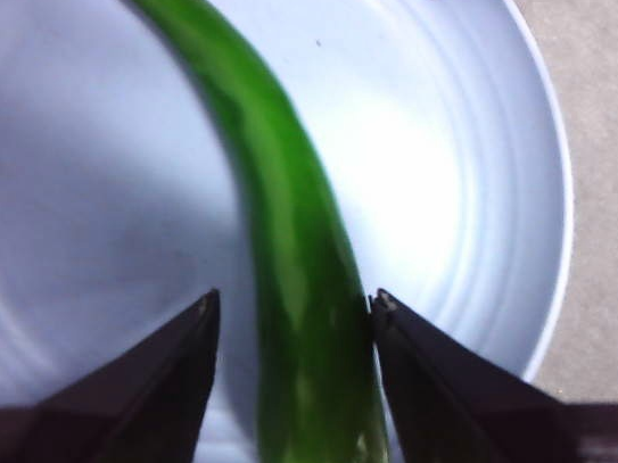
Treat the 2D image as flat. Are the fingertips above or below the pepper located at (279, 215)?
Below.

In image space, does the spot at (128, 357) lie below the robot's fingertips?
Yes.

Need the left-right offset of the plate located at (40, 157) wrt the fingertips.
10 cm left.

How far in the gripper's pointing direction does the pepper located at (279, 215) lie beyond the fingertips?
6 cm.

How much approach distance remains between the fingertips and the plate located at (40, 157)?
8 cm.

